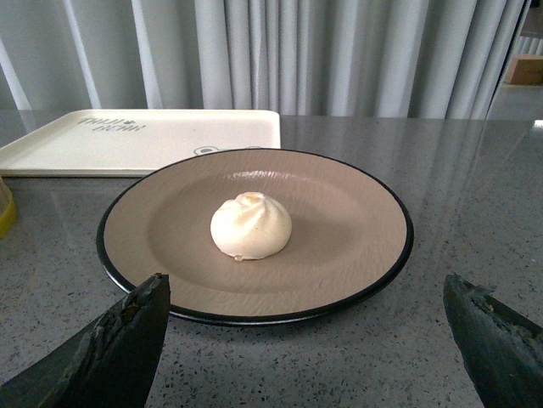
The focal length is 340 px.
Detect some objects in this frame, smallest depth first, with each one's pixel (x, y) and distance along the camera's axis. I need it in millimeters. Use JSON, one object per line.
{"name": "brown plate", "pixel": [352, 235], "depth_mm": 254}
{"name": "yellow and brown object", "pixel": [8, 209], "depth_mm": 317}
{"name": "cream plastic tray", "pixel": [122, 143], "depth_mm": 510}
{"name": "gray curtain", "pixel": [430, 59], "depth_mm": 610}

